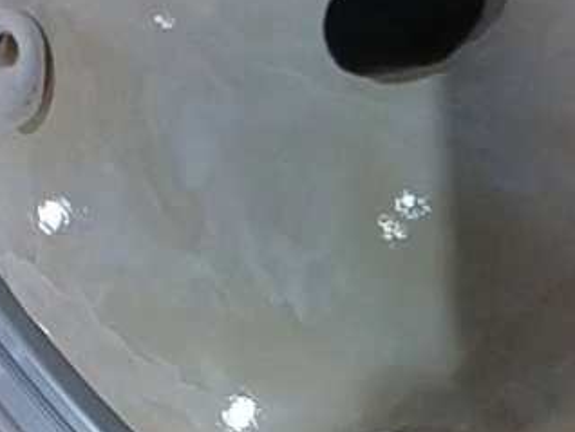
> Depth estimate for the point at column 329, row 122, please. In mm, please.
Roughly 92mm.
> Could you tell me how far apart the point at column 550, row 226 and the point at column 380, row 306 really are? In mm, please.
Roughly 31mm.
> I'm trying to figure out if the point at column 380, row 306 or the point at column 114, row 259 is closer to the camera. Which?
The point at column 380, row 306.
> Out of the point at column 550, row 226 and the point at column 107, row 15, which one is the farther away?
The point at column 107, row 15.
